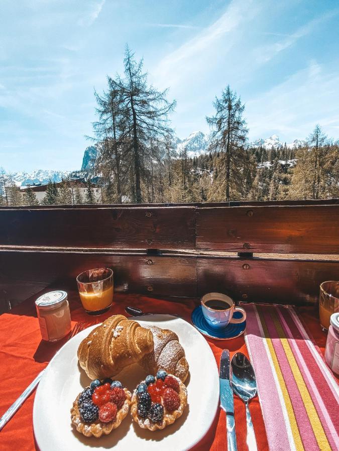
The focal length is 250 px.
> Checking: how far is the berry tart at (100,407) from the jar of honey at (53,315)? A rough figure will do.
Approx. 197 millimetres.
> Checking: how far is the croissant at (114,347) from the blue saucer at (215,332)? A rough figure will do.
Approx. 192 millimetres.
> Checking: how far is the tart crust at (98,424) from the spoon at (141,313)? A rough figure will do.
Approx. 225 millimetres.
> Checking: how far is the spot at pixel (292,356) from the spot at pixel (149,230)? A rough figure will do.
Approx. 374 millimetres.
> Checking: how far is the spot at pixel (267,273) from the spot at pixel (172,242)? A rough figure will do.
Approx. 230 millimetres.
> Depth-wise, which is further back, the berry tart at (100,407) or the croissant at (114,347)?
The croissant.
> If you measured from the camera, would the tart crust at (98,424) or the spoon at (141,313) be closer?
The tart crust.
